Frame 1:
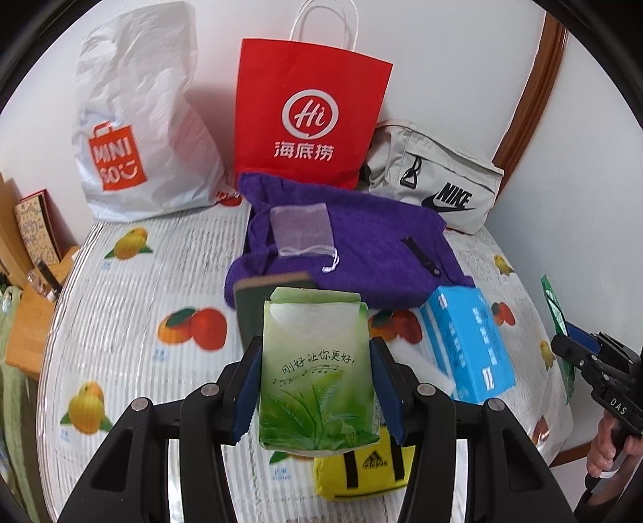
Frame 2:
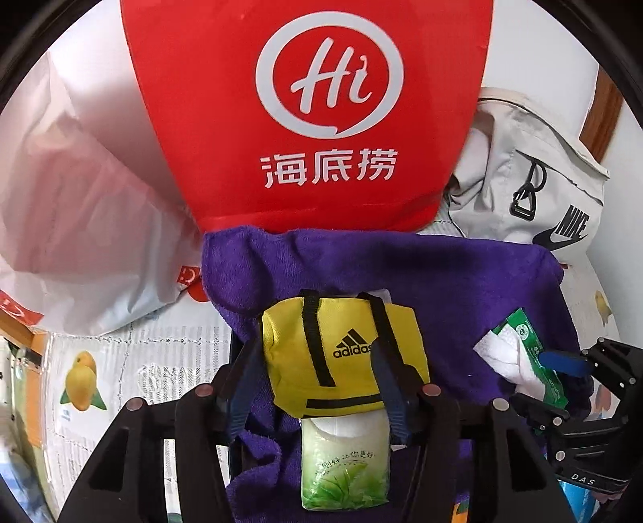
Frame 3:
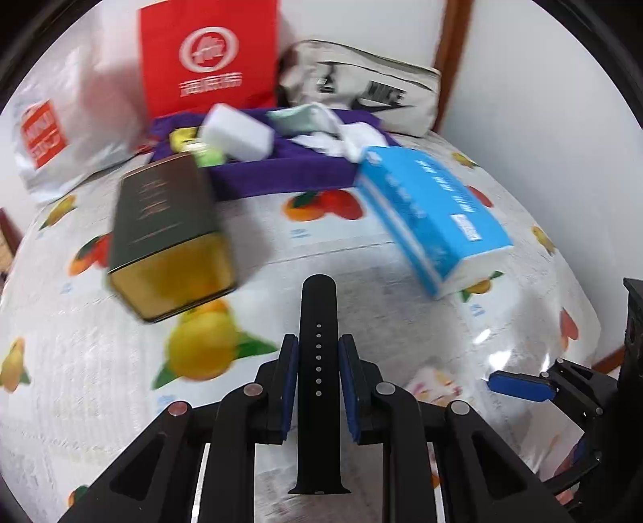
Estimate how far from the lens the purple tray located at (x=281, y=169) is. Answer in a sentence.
The scene depth at the purple tray located at (x=281, y=169) is 227 millimetres.
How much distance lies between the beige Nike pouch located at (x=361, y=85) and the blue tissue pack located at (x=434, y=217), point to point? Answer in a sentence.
The segment joining the beige Nike pouch located at (x=361, y=85) and the blue tissue pack located at (x=434, y=217) has a length of 348 millimetres.
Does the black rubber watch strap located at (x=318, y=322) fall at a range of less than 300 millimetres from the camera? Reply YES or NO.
YES.
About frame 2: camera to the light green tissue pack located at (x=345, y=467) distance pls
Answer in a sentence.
In camera coordinates, the light green tissue pack located at (x=345, y=467) has a depth of 111 millimetres.
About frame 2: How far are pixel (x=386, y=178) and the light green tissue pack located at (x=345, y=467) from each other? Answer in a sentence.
The segment joining pixel (x=386, y=178) and the light green tissue pack located at (x=345, y=467) has a length of 198 millimetres.
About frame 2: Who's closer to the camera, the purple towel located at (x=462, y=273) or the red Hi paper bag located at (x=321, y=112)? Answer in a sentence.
Measured from the camera, the closer of the purple towel located at (x=462, y=273) and the red Hi paper bag located at (x=321, y=112) is the red Hi paper bag.
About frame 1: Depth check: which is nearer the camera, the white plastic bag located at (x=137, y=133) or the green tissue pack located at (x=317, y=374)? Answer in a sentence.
The nearer to the camera, of the white plastic bag located at (x=137, y=133) and the green tissue pack located at (x=317, y=374), is the green tissue pack.
